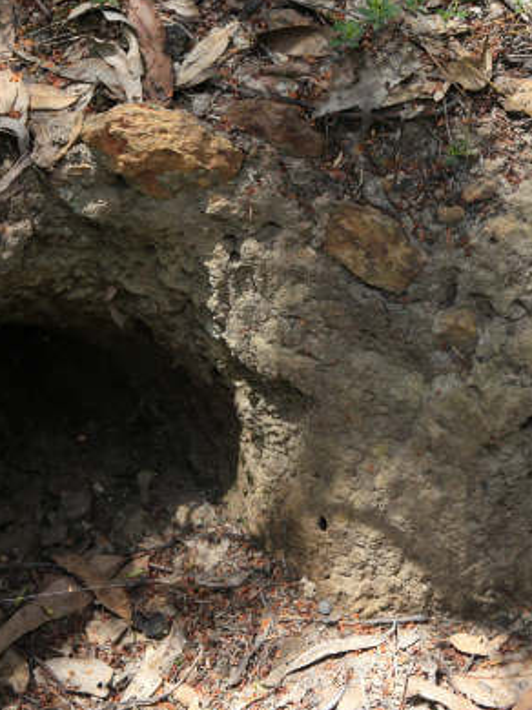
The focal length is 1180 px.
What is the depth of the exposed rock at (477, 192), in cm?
303.9
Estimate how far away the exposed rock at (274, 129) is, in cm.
304.5
